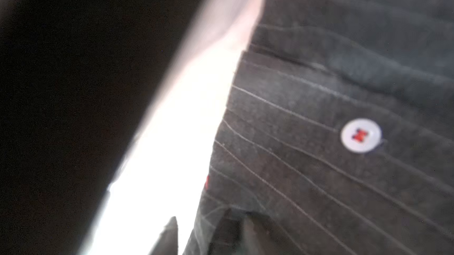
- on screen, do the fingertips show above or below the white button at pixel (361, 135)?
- below
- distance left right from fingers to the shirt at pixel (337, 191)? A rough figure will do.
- right: 5 cm
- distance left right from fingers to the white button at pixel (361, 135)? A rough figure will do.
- right: 6 cm
